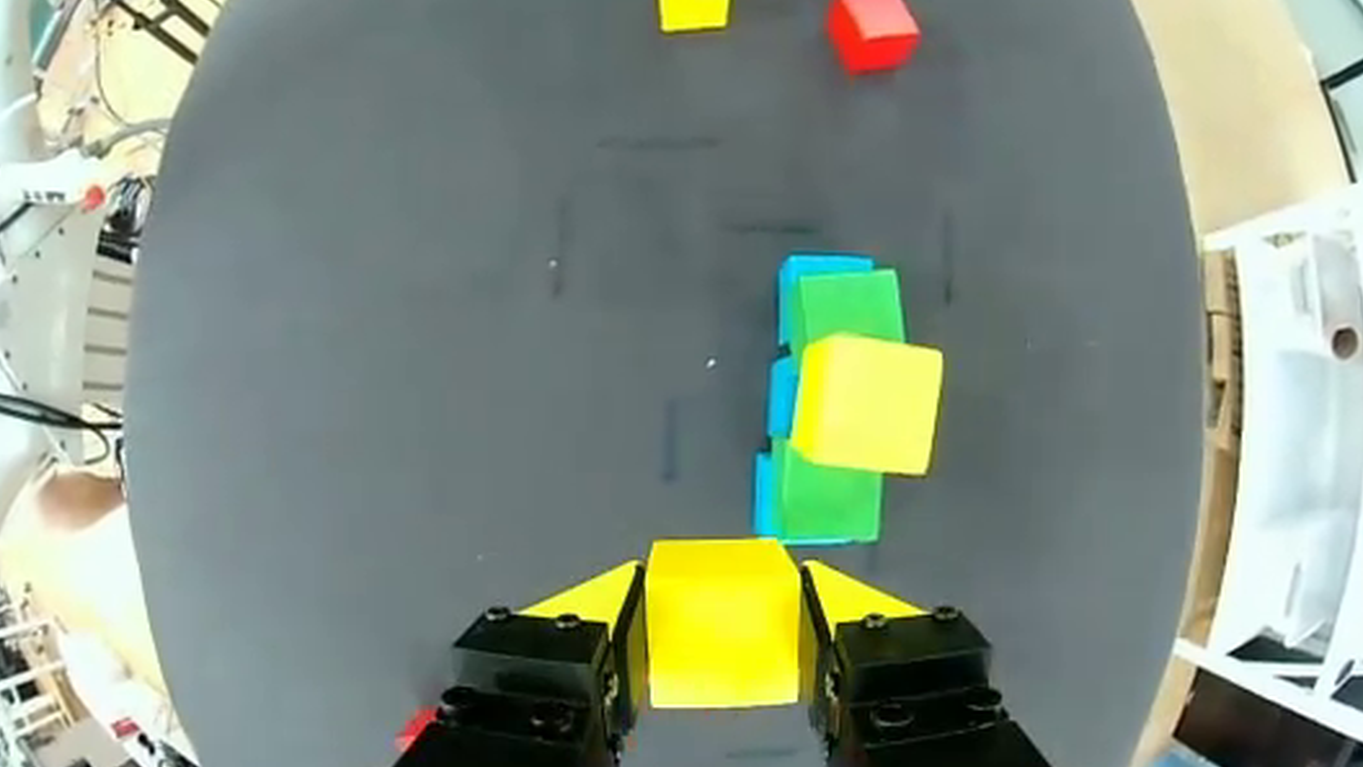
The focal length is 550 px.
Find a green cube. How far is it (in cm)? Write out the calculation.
Location: (832, 300)
Opposite edges: (790, 314), (900, 302)
Apparent size = √((900 - 790)² + (314 - 302)²) = 111 px
Physical size ≈ 3.4 cm
Distance = focal length · physical size / apparent size = 550 · 3.4 / 111 = 16.8 cm
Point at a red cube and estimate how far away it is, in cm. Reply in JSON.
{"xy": [871, 27], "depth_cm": 19.6}
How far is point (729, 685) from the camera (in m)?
0.096
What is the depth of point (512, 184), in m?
0.209
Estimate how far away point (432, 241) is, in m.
0.205
